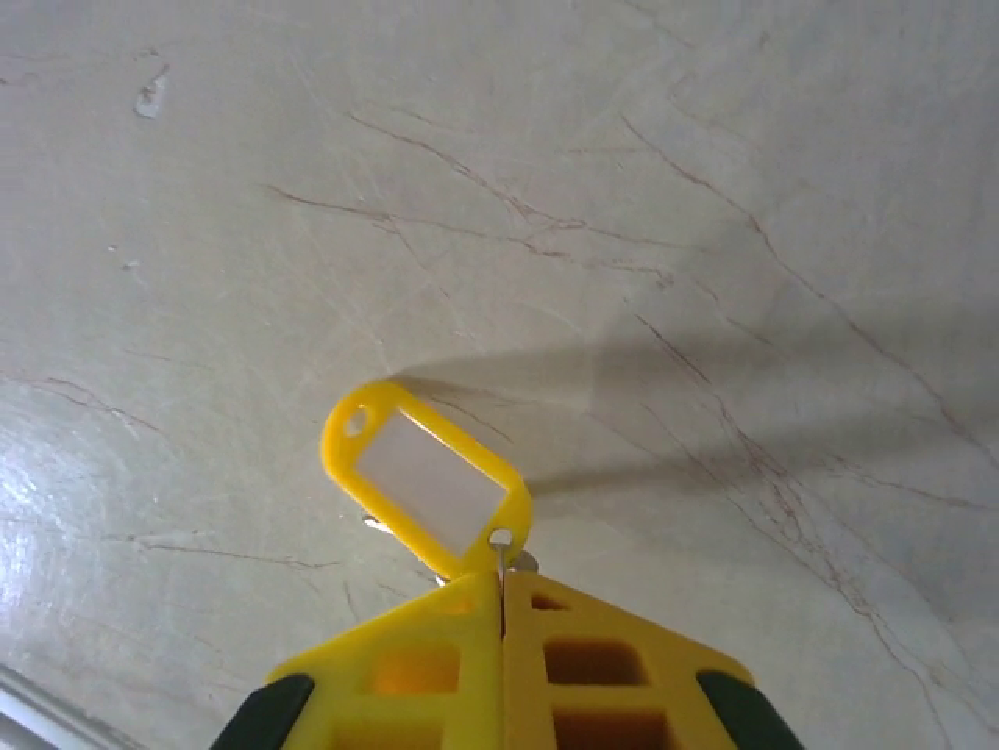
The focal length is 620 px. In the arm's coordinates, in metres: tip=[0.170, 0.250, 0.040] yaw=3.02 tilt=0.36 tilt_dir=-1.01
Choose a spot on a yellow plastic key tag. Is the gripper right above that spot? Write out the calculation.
Yellow plastic key tag: at (417, 472)
Going straight down, the gripper lands at: (528, 544)
Offset right in the picture ≈ -0.022 m
Offset up in the picture ≈ 0.011 m
Picture right, in the arm's axes = (cos(yaw), sin(yaw)) = (cos(3.02), sin(3.02)) = (-0.993, 0.121)
Picture up, in the arm's axes = (-sin(yaw), cos(yaw)) = (-0.121, -0.993)
Move = offset right · picture right + offset up · picture up = -0.022 · (-0.993, 0.121) + 0.011 · (-0.121, -0.993) = (0.021, -0.014) m
Goal = tip + move = (0.170, 0.250) + (0.021, -0.014) = (0.191, 0.236) m
Distance to move = √(0.021² + (-0.014)²) = 0.025 m
Lined up (within 0.02 m)? 0.025 ≥ 0.02, so no
